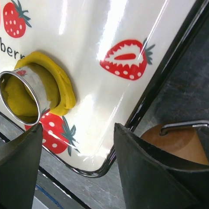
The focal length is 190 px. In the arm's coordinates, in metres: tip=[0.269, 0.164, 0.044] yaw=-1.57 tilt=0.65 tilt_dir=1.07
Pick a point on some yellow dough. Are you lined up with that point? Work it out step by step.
Yellow dough: pixel (64, 87)
Going straight down, the gripper lands at: (100, 105)
Gap right in the picture ≈ -0.036 m
Gap up in the picture ≈ 0.012 m
Picture right, in the arm's axes = (cos(yaw), sin(yaw)) = (cos(-1.57), sin(-1.57)) = (0.001, -1.000)
Picture up, in the arm's axes = (-sin(yaw), cos(yaw)) = (1.000, 0.001)
Move = gap right * picture right + gap up * picture up = -0.036 * (0.001, -1.000) + 0.012 * (1.000, 0.001) = (0.012, 0.036) m
Target = tip + move = (0.269, 0.164) + (0.012, 0.036) = (0.281, 0.200) m
Distance to move = sqrt(0.012^2 + 0.036^2) = 0.038 m
Lined up (within 0.02 m)? 0.038 >= 0.02, so no
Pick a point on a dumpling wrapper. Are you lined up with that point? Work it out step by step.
Dumpling wrapper: pixel (16, 98)
Going straight down, the gripper lands at: (100, 105)
Gap right in the picture ≈ -0.091 m
Gap up in the picture ≈ -0.010 m (measured in the arm's xy plane; from this camera angle, the point appears above the landing spot)
Picture right, in the arm's axes = (cos(yaw), sin(yaw)) = (cos(-1.57), sin(-1.57)) = (0.001, -1.000)
Picture up, in the arm's axes = (-sin(yaw), cos(yaw)) = (1.000, 0.001)
Move = gap right * picture right + gap up * picture up = -0.091 * (0.001, -1.000) + (-0.010) * (1.000, 0.001) = (-0.010, 0.091) m
Target = tip + move = (0.269, 0.164) + (-0.010, 0.091) = (0.259, 0.255) m
Distance to move = sqrt((-0.010)^2 + 0.091^2) = 0.092 m
Lined up (within 0.02 m)? 0.092 >= 0.02, so no
